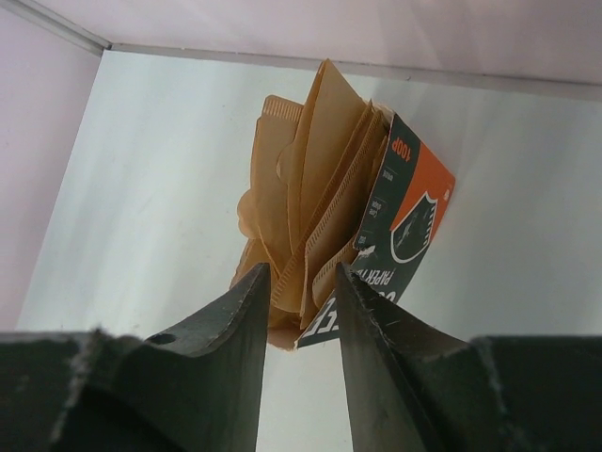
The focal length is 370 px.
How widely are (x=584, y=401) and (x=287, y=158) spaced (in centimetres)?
14.6

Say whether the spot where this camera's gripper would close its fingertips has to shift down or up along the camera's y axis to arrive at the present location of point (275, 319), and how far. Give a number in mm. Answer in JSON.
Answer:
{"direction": "down", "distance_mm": 30}

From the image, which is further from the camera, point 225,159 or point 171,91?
point 171,91

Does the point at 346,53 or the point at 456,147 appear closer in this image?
the point at 456,147

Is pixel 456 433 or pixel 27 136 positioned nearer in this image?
pixel 456 433

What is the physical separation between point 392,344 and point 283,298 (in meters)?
0.11

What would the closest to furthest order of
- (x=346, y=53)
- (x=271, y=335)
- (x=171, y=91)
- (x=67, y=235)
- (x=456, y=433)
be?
(x=456, y=433)
(x=271, y=335)
(x=346, y=53)
(x=171, y=91)
(x=67, y=235)

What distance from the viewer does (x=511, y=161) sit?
0.868 ft

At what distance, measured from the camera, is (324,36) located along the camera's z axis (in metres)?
0.32

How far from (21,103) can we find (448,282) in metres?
0.77

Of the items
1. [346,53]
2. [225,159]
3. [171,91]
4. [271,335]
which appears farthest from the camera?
[171,91]

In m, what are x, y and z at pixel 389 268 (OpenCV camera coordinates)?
(0.055, 0.026, 0.239)

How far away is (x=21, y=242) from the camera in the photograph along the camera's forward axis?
0.73 meters

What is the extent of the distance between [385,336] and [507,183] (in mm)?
235

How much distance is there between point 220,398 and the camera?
0.06 meters

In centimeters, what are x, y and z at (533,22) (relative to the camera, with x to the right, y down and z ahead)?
(13.2, -11.9, 21.0)

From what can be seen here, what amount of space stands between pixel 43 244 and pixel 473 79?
0.77m

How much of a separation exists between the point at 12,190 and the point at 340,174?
2.513 ft

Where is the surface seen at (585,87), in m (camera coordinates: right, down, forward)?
(0.190, -0.096, 0.247)

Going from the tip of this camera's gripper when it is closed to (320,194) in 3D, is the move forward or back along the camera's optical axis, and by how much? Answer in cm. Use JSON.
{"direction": "forward", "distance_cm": 3.2}

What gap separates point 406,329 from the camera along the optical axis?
8.1 centimetres

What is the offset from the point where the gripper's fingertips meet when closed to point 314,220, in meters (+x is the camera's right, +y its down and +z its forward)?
(0.006, -0.021, 0.030)

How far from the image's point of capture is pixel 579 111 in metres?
0.25

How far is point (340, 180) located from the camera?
0.18m

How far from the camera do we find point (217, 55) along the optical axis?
48.0cm

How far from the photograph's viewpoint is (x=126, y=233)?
535 mm

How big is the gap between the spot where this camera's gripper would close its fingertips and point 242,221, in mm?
39
